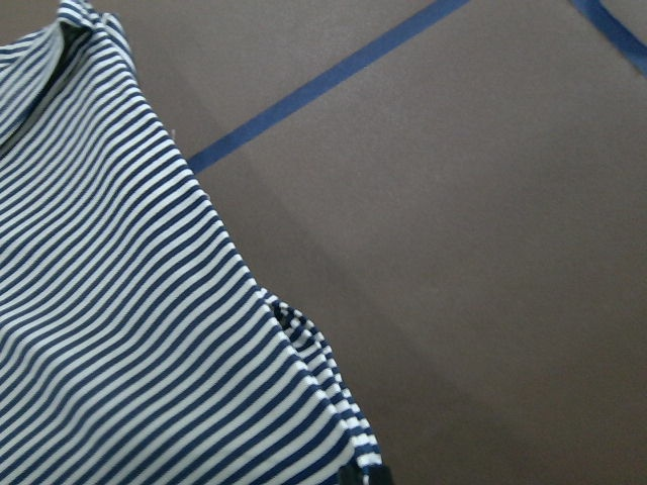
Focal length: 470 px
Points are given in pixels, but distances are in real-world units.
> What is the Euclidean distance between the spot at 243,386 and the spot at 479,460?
9.5 centimetres
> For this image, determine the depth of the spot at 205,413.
17.9 centimetres
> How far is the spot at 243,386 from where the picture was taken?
17.8 centimetres
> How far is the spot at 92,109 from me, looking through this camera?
23.3 centimetres
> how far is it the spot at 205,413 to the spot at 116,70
17.1 centimetres
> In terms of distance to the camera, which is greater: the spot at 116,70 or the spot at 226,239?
The spot at 116,70
